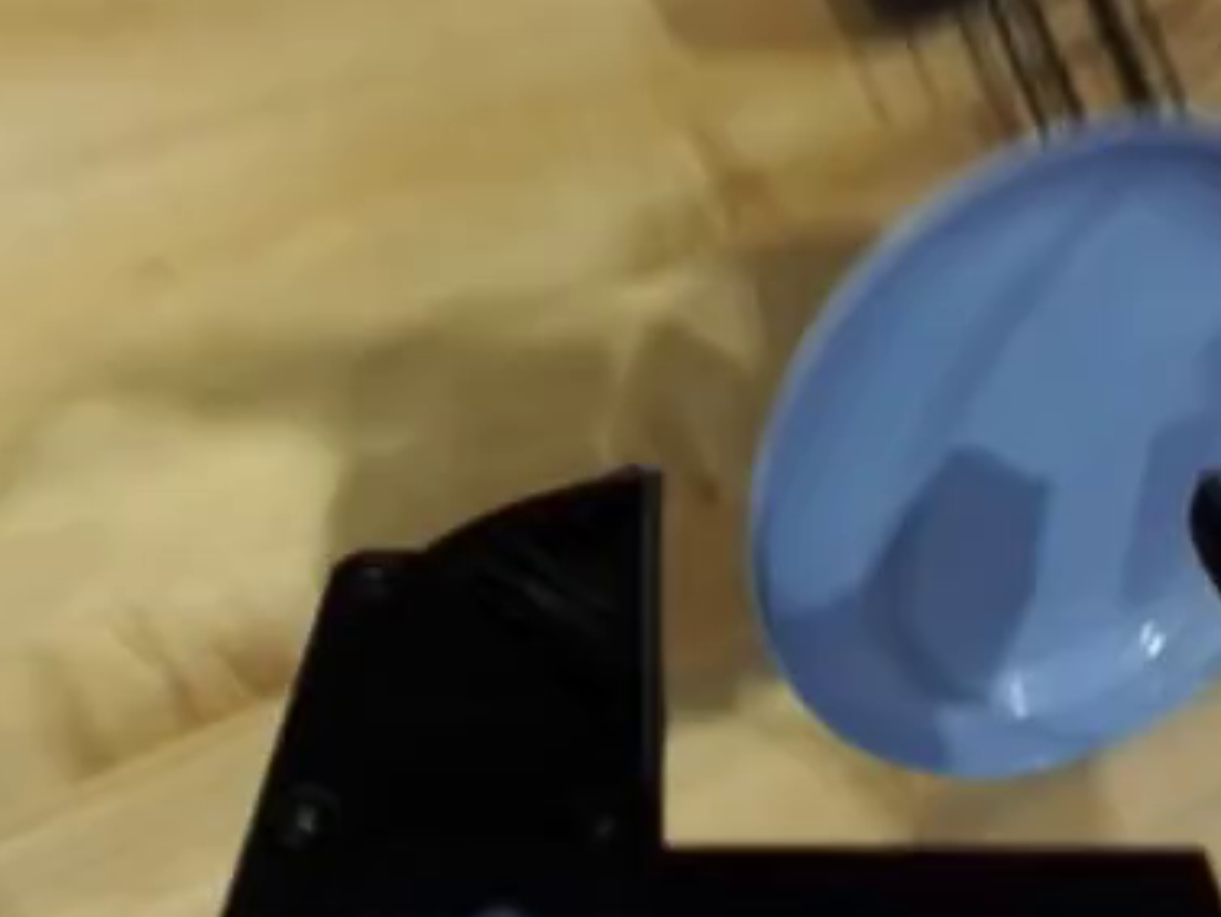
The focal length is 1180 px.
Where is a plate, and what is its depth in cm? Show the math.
Position in the image: (1060, 442)
Edges: (878, 754), (1219, 129)
Apparent size = √((1219 − 878)² + (754 − 129)²) = 712 px
Real size ≈ 17.3 cm
Depth = focal length × real size / apparent size = 1180 × 17.3 / 712 = 28.7 cm
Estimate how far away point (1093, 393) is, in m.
0.301
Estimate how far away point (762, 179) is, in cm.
46.6
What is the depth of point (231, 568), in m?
0.404
